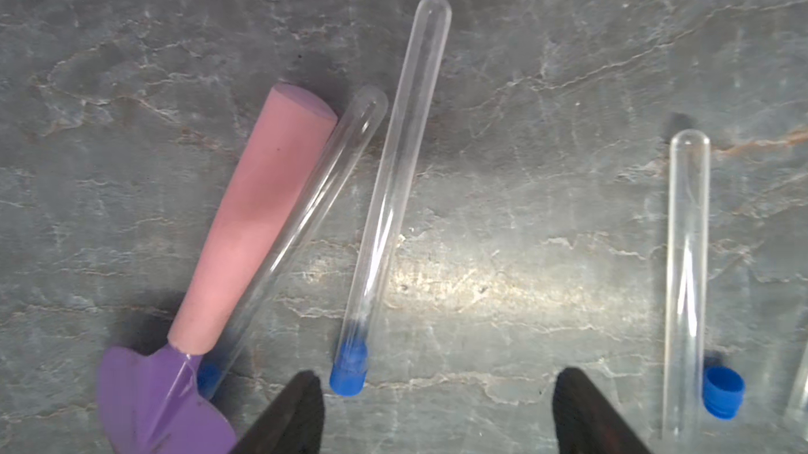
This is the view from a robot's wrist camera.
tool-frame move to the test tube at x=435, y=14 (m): 0.002 to the right; 0.072 up; 0.095 forward
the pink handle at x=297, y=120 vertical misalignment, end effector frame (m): 0.043 up
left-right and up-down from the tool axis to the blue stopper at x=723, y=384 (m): 0.134 to the right; 0.072 down
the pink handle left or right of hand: left
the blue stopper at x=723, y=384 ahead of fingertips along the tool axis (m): 0.055
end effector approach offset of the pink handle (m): 0.066
